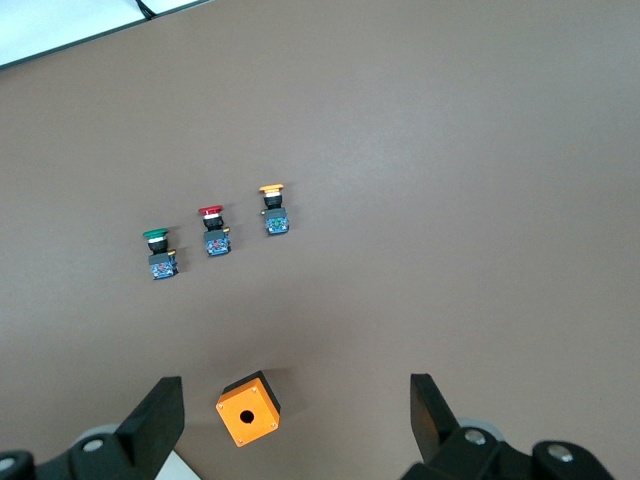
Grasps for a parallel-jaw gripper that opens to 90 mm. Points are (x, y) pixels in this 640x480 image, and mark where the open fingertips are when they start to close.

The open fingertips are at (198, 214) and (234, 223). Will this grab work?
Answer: Yes

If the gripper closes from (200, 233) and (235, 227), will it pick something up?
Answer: Yes

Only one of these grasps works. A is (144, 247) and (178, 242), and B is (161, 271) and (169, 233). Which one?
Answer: A

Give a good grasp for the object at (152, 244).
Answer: [[142, 257], [188, 249]]

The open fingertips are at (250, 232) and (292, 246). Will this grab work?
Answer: No

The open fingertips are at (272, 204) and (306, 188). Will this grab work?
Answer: No

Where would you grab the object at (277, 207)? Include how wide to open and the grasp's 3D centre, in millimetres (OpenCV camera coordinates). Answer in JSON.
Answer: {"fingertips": [[259, 212], [292, 206]], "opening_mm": 54, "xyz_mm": [-76, -52, 631]}

